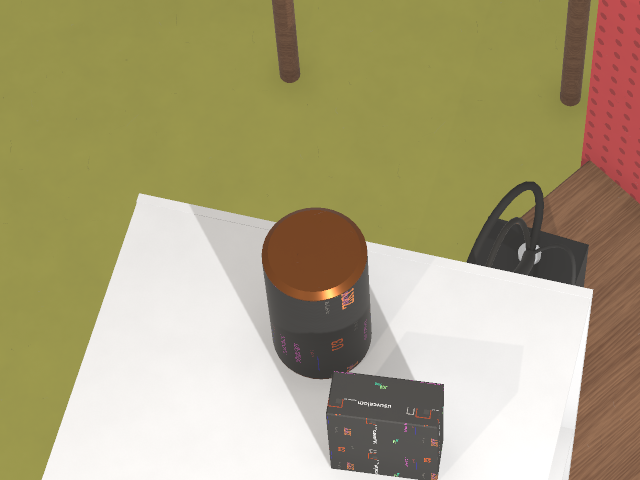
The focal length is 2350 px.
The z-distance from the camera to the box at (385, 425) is 1.45 metres.
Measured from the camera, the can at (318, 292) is 1.45 metres away.
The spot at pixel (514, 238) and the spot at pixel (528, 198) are 0.92 metres apart.
